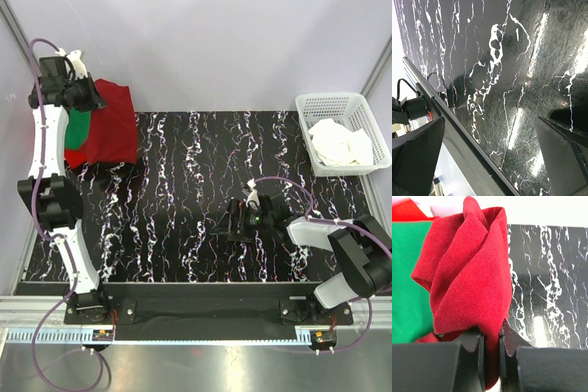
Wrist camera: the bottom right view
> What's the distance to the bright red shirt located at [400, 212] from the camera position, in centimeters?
27.4 cm
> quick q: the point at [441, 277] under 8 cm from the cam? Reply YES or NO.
NO
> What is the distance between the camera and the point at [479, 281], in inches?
4.3 in
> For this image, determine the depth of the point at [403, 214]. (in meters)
0.274 m
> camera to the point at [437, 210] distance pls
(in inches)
13.4 in
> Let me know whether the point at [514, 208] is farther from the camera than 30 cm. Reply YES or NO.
YES
